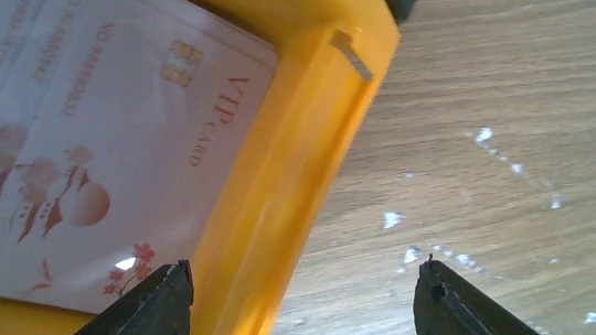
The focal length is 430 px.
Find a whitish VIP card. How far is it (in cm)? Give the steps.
Position in the image: (137, 136)
Endpoints: (58, 304), (197, 8)
Apparent span = sqrt((197 - 58)^2 + (304 - 8)^2) = 327 px
Actual span ≈ 8.6 cm
Depth = focal length * actual span / apparent span = 430 * 8.6 / 327 = 11.3 cm
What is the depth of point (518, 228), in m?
0.159
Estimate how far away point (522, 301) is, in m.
0.161
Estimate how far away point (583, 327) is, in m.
0.165
